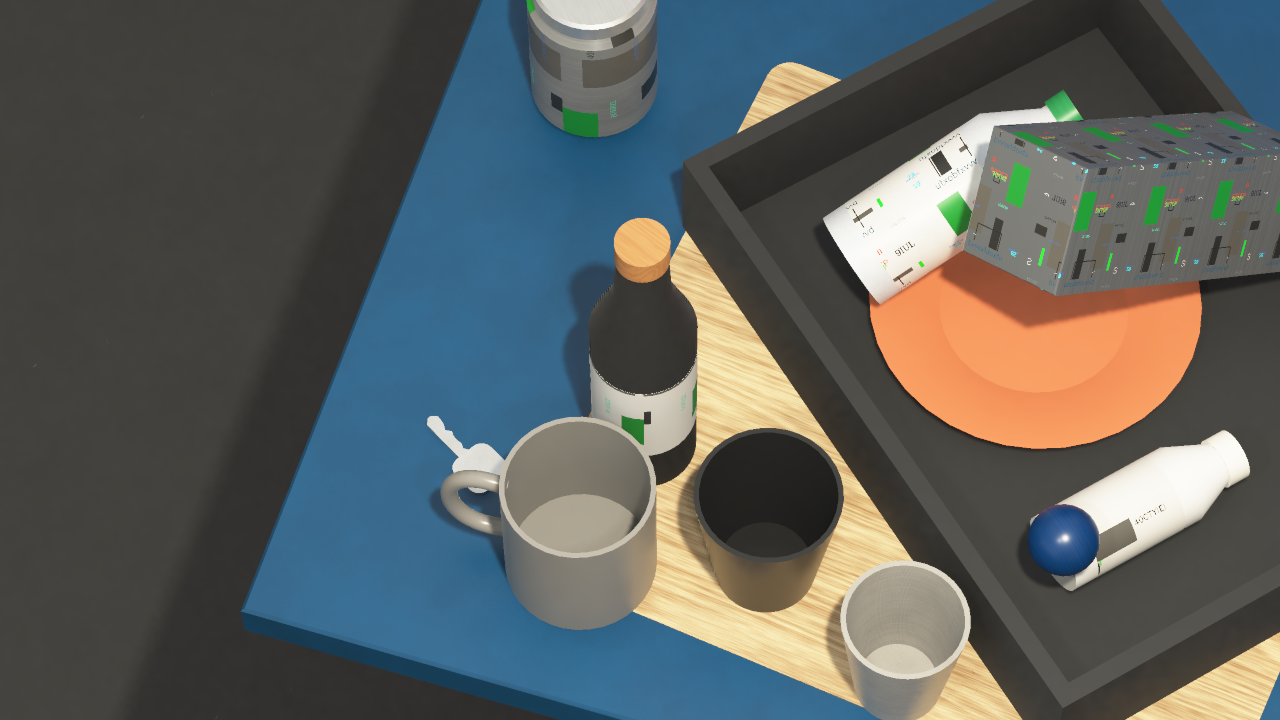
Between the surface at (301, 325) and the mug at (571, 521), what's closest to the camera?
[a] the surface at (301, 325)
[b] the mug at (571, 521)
b
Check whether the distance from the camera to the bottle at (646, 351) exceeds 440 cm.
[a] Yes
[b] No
b
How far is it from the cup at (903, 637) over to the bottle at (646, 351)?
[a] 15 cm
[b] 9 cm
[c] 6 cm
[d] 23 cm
d
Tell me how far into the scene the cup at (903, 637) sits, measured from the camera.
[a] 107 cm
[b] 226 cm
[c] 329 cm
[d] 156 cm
b
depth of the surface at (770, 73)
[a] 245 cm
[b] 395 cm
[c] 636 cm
a
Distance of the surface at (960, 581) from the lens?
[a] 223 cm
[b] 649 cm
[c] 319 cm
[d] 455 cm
a
